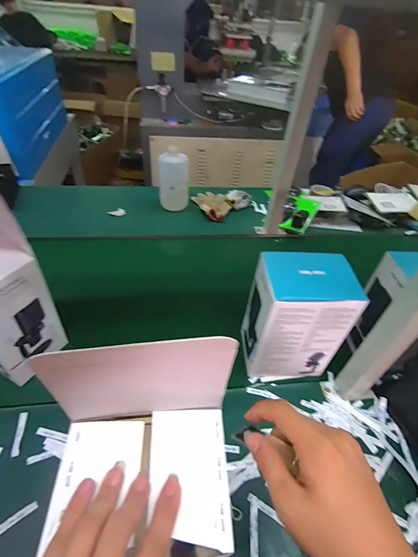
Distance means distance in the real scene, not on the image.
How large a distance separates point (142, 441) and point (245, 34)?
2.23 metres

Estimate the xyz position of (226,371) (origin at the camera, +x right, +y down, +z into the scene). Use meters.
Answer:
(0.015, 0.081, 0.257)

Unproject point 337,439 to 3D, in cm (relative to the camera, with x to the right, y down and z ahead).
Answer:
(10.1, 12.7, 23.3)

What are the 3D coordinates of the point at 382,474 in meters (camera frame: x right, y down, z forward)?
(0.282, 0.320, 0.481)

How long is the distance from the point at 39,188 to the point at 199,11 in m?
1.65

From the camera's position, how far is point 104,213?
3.404 ft

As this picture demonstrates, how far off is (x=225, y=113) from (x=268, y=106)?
0.27 m

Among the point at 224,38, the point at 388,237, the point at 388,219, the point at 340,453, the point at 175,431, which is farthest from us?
the point at 224,38

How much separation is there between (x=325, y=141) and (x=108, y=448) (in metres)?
2.16

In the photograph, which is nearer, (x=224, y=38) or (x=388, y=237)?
(x=388, y=237)

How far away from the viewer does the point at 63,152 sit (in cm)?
183.8

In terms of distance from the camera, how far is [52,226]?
3.372 feet

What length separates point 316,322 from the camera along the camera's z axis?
48.1cm

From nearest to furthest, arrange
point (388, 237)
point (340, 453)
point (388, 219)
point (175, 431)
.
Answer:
1. point (340, 453)
2. point (175, 431)
3. point (388, 237)
4. point (388, 219)

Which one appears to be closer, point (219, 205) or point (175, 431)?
point (175, 431)

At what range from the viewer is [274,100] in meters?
1.80

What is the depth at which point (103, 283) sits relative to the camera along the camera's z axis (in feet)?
3.08

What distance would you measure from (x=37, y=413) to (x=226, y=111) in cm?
187.0

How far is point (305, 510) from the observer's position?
0.697 feet

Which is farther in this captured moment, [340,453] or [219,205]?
[219,205]

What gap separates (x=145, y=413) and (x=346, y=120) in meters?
2.15

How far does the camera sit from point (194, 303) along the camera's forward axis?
78.2cm

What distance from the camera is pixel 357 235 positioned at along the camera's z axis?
3.305ft
